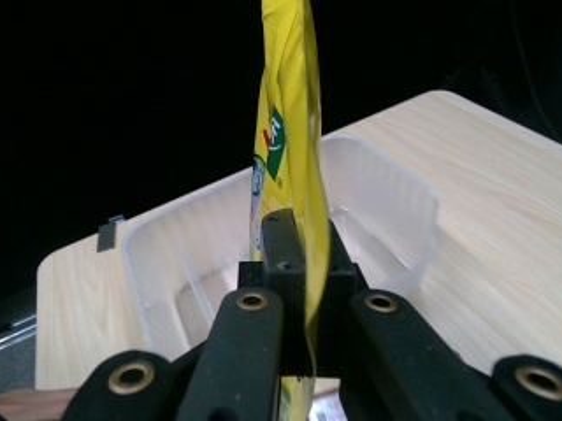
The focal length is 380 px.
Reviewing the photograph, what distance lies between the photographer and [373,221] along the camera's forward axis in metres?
0.40

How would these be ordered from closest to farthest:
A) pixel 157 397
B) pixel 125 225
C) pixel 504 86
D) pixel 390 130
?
pixel 157 397 < pixel 125 225 < pixel 390 130 < pixel 504 86

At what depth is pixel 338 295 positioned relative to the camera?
76 mm

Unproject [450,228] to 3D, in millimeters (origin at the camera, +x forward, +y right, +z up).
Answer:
(392, 168, -18)

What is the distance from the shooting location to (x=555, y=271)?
34.2 centimetres

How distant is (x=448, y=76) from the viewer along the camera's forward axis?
134.6cm

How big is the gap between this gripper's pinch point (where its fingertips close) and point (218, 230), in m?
0.27

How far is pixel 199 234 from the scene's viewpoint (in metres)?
0.36

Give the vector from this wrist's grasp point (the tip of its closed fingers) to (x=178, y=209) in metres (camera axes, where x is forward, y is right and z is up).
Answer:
(0.224, -0.094, 0.007)

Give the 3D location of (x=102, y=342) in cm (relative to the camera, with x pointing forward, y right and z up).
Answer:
(35.3, -17.0, -12.7)

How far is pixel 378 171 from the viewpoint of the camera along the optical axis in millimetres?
356

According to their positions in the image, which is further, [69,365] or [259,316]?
[69,365]

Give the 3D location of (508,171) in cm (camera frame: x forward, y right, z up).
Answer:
(43.7, 25.0, 4.4)

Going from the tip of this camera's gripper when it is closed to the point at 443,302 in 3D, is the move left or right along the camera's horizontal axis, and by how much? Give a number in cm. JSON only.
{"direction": "right", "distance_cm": 13.7}

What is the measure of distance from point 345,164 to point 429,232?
110 mm

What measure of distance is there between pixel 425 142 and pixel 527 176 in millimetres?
117

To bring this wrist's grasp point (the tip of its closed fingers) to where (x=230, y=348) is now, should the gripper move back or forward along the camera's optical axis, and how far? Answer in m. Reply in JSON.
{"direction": "back", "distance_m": 0.055}

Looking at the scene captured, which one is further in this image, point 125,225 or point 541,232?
point 125,225

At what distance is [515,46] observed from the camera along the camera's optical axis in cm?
121.2

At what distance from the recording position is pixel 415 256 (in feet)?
1.16

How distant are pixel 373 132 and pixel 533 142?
0.18m

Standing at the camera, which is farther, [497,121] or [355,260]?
[497,121]

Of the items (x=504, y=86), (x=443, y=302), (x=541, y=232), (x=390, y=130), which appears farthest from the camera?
(x=504, y=86)

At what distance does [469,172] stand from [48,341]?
483 millimetres

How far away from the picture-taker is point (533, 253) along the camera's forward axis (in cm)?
35.8

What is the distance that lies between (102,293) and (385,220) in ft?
0.99

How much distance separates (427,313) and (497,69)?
124.2 cm
